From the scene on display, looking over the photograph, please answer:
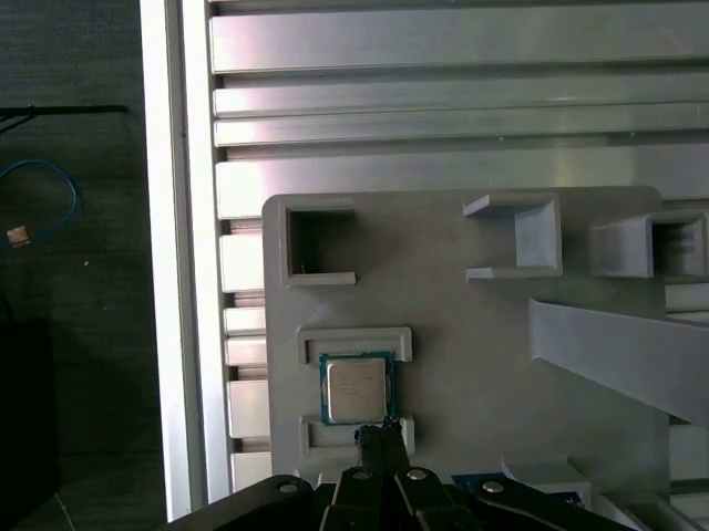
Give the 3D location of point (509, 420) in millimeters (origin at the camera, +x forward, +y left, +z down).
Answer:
(237, -85, 81)

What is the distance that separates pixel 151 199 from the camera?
23.8 centimetres

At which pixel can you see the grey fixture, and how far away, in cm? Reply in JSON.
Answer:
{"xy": [465, 331], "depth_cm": 23.6}

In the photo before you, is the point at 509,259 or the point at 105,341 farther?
the point at 105,341

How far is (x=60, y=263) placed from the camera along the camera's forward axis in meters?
1.093

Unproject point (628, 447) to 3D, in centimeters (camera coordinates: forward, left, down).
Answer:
(23.9, -15.2, 9.7)

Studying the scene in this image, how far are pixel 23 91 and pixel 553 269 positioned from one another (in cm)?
136.4

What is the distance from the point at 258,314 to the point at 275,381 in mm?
37

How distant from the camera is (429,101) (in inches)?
9.50

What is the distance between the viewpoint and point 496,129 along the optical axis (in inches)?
9.54

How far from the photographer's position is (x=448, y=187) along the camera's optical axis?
24.0cm

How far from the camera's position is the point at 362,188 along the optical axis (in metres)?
0.240

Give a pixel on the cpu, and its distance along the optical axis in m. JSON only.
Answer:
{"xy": [357, 391], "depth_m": 0.221}

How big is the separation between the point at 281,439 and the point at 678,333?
185 millimetres

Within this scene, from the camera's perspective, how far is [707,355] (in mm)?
122

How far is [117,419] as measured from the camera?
3.576ft

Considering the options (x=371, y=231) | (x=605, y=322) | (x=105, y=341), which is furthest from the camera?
(x=105, y=341)

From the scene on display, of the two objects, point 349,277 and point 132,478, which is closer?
point 349,277

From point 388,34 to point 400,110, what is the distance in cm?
4.2
